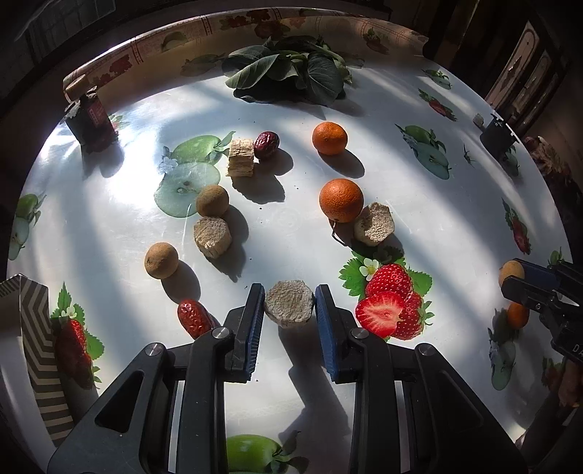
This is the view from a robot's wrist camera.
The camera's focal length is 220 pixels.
Prompt: Please identify which of the point at x=299, y=374 and the point at x=470, y=236 is nearest the camera.
Response: The point at x=299, y=374.

Prompt: Please identify which of the point at x=470, y=250 and the point at x=293, y=348 is nearest the camera.
Response: The point at x=293, y=348.

Prompt: Please identify which of the point at x=470, y=225 and the point at x=227, y=258 is nearest the camera.
Response: The point at x=227, y=258.

Prompt: is the camera less than 11 cm away from the point at x=396, y=170
True or false?
Response: False.

Prompt: Give the 3D distance separating the point at x=227, y=258 and the point at x=293, y=348. Answer in cm.
Response: 7.5 cm.

Prompt: Give an estimate of the distance between the point at x=470, y=250 and the point at x=299, y=374. Answer in cm.
Response: 19.7 cm.

